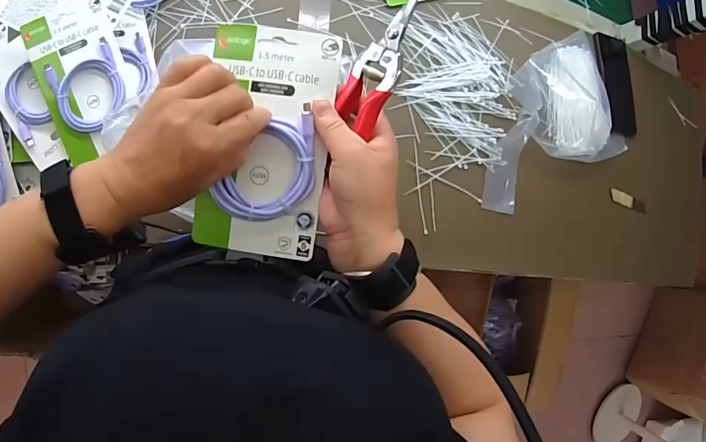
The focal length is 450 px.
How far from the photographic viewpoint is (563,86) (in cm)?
53.6

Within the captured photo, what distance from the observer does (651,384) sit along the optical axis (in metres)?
1.491

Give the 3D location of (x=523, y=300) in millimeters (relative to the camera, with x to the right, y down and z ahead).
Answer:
(478, 212, 1175)

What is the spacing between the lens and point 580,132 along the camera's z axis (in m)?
0.605

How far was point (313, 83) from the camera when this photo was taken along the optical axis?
33.7 cm

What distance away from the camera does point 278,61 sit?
33.1 cm

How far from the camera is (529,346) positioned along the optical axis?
3.726 feet

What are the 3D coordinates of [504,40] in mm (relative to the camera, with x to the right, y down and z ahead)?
(229, -263, 597)

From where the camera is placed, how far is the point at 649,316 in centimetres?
152.0

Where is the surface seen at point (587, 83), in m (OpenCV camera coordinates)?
(0.362, -0.208, 0.596)

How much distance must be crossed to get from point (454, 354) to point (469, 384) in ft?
0.102

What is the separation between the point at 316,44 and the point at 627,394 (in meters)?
1.899

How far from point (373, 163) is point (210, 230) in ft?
0.464

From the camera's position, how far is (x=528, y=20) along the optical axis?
60.7cm

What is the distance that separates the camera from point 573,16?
0.634m
